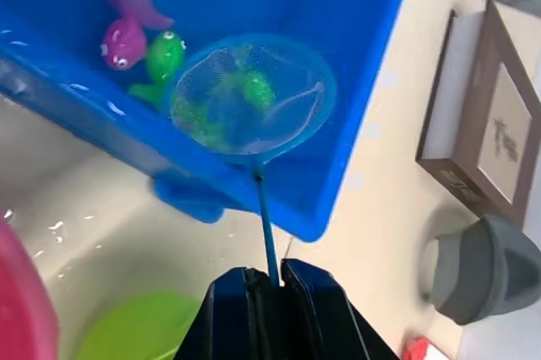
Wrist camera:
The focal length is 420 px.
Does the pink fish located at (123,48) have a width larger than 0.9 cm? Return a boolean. true
